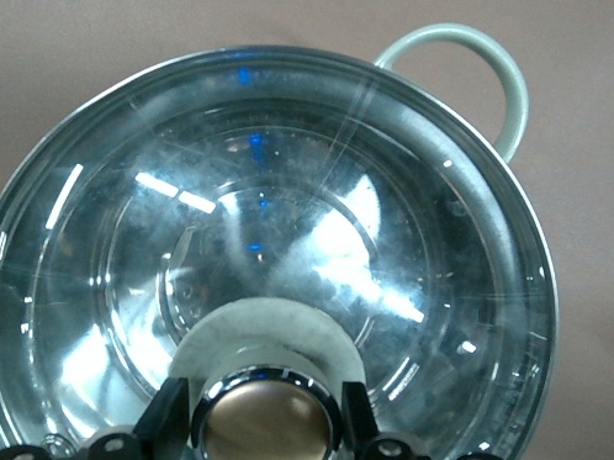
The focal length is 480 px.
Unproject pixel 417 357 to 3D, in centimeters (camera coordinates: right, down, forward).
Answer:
(5.2, 6.0, 22.7)

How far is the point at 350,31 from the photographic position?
0.305m

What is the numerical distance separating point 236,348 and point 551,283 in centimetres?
14.3

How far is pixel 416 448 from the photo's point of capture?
118 millimetres

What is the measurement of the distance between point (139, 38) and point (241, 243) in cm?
16.1

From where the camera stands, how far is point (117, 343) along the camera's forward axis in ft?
0.686

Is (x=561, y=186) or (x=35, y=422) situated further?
(x=561, y=186)

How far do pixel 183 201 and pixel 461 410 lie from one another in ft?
0.505

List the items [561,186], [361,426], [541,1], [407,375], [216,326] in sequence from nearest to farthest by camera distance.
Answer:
[361,426]
[216,326]
[407,375]
[541,1]
[561,186]

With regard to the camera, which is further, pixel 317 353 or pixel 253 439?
pixel 317 353

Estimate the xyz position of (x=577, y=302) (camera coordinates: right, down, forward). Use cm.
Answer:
(19.5, 5.3, 34.7)

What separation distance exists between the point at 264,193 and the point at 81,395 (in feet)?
0.392

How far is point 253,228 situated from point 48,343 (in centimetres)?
10.0

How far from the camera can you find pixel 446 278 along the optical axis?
0.224 metres

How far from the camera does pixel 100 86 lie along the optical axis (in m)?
0.298

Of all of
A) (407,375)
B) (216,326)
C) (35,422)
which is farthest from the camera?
(407,375)

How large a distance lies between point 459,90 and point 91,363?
0.882 ft

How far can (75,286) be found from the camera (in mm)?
195

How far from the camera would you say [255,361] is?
0.142 metres

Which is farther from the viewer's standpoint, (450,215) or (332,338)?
(450,215)

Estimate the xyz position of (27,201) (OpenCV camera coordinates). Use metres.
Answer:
(-0.106, -0.011, 0.177)

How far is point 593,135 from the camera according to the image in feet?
1.077

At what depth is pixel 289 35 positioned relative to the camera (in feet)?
0.992
